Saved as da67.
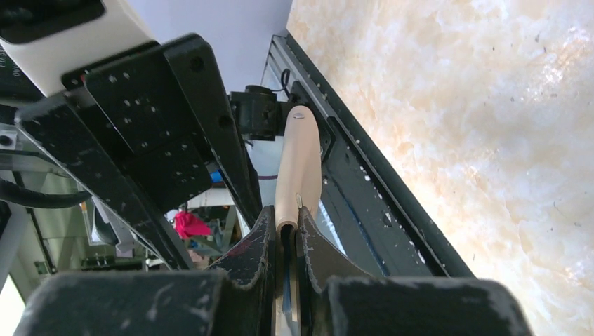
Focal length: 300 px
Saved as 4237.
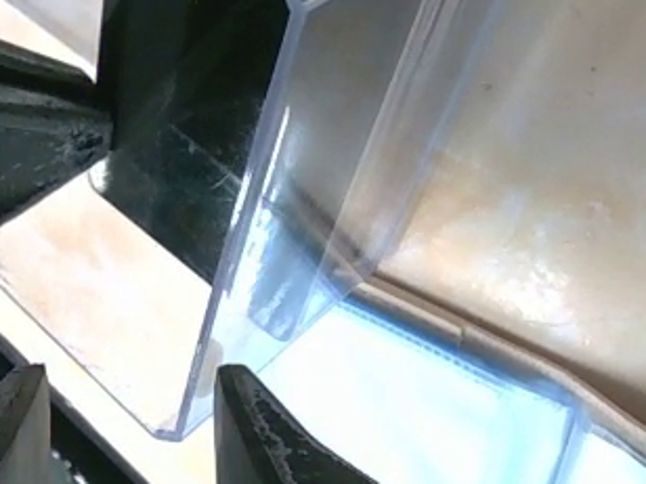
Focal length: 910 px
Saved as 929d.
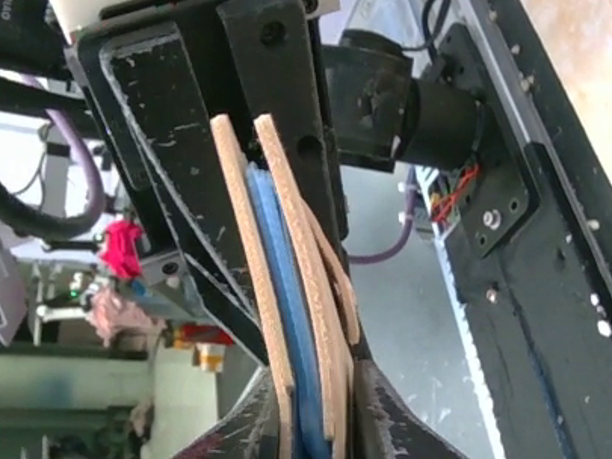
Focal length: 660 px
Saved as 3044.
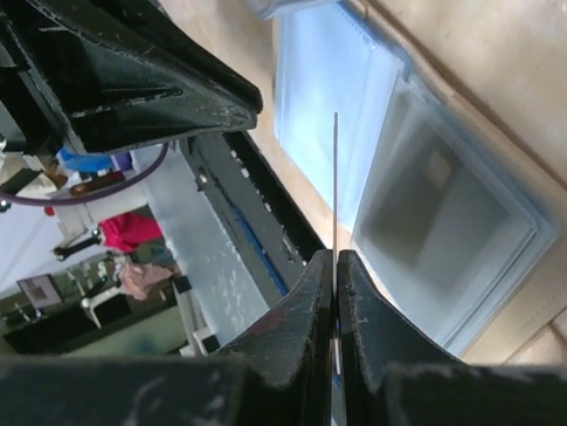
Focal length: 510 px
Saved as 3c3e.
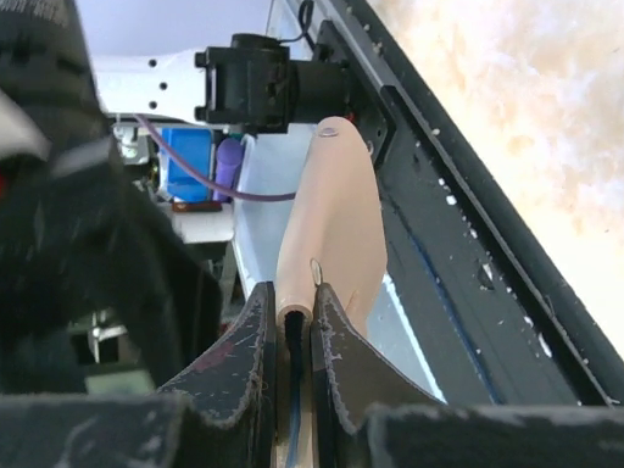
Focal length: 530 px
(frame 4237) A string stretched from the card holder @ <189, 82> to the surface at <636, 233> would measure 7.6 cm.
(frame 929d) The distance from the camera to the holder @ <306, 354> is 11.5 cm.
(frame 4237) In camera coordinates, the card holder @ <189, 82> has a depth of 14.9 cm.
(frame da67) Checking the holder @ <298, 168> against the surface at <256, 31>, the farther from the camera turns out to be the surface at <256, 31>.
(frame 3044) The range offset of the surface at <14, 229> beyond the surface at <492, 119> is 298.4 cm.
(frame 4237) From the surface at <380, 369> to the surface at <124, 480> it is 17.4 cm.
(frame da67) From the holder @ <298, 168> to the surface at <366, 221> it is 29.3 cm.
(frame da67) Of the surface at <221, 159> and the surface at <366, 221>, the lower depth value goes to the surface at <221, 159>.
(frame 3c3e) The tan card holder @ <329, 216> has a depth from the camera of 14.7 cm.
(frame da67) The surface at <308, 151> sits 15.5 cm from the camera.
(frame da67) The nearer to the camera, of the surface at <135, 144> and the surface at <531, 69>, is the surface at <135, 144>.
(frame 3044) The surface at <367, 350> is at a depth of 7.8 cm.
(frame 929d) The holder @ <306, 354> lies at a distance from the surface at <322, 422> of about 1.2 cm.
